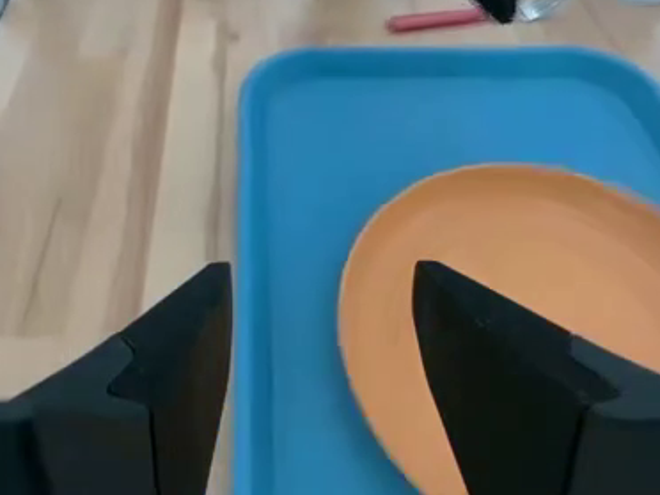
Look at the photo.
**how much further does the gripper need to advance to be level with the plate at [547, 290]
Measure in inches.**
Estimated 8.6 inches.

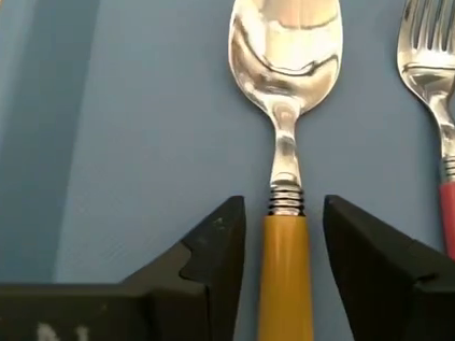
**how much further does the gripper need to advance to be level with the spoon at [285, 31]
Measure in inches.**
Estimated 1.5 inches.

